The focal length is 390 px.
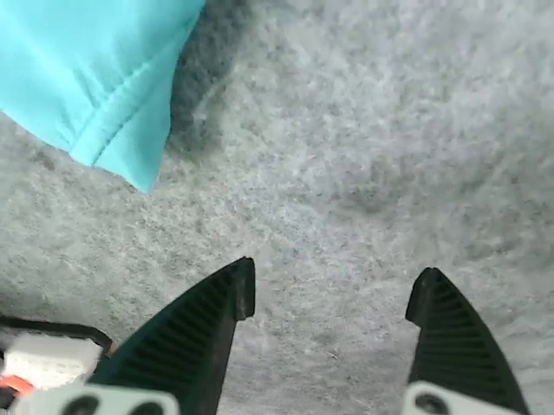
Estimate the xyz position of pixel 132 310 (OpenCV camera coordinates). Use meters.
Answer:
(-0.084, 0.057, 0.216)

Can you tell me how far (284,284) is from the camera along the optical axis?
0.183 m

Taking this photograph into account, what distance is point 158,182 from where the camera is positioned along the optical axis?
15.9 centimetres

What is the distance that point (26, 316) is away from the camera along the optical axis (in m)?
0.240

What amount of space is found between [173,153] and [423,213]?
3.83 inches

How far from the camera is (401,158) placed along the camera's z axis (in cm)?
13.5

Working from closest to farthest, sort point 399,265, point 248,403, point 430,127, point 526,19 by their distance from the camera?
point 526,19 < point 430,127 < point 399,265 < point 248,403

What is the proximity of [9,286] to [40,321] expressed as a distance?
0.101 feet

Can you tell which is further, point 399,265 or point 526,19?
point 399,265

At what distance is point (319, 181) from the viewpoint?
0.478ft

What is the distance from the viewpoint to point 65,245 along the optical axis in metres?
0.192

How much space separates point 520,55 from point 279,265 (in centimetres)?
11.8

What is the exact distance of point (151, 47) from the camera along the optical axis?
10.7cm

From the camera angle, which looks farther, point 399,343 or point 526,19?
point 399,343

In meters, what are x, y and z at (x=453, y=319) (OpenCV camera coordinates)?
(0.042, 0.028, 0.098)

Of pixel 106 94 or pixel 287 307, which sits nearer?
pixel 106 94

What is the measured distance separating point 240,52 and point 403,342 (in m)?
0.154

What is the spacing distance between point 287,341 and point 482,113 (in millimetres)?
147

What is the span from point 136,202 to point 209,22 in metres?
0.083

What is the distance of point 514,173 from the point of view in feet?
0.430

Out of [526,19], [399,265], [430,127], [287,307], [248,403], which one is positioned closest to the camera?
[526,19]

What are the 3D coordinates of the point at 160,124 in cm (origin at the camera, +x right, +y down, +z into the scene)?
(-4.1, -2.7, 12.7)

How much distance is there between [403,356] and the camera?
0.201 meters
